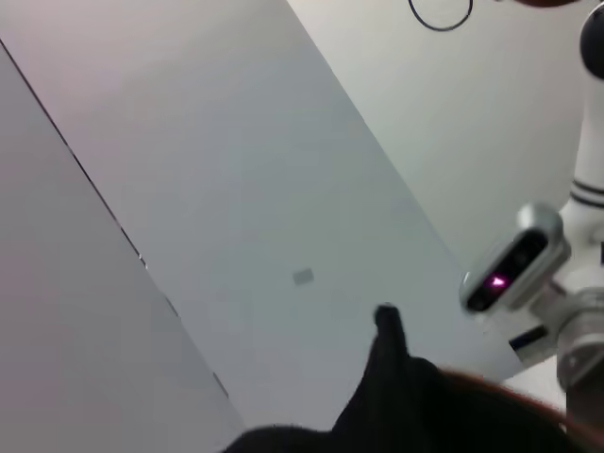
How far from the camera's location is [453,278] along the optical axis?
86.1 cm

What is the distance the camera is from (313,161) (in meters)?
0.870

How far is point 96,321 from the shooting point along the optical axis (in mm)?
751

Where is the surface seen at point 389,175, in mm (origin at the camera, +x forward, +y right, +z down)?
(864, 140, -82)

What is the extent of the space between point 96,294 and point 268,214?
0.271 meters

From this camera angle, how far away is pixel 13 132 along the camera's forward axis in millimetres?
788

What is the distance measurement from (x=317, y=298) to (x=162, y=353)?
0.241 metres

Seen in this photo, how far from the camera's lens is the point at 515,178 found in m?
1.652

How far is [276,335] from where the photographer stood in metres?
0.887

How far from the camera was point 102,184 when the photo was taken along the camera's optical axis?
2.928 ft

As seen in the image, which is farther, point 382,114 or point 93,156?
point 382,114

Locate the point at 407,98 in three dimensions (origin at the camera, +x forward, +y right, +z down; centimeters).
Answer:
(166.4, 32.1, -37.7)

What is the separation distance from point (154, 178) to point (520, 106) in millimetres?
1164

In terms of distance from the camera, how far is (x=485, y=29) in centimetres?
161.1

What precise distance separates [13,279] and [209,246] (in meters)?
0.306

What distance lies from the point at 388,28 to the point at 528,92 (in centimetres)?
43.1

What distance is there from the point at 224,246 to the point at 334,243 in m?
0.170

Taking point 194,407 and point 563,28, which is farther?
point 563,28

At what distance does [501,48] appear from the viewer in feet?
5.274

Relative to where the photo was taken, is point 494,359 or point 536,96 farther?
point 536,96

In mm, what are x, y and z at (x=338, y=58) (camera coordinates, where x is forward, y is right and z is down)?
(1668, 123, -496)
